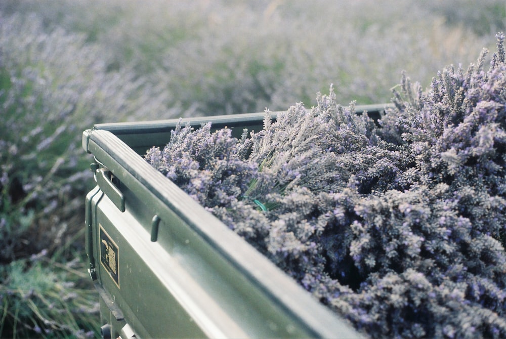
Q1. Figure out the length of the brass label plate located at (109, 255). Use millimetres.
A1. About 105 millimetres

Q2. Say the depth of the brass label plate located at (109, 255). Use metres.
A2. About 1.066 metres

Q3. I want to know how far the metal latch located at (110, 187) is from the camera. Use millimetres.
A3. About 1043 millimetres

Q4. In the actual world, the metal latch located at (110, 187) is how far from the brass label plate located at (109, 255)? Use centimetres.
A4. About 10.9 centimetres

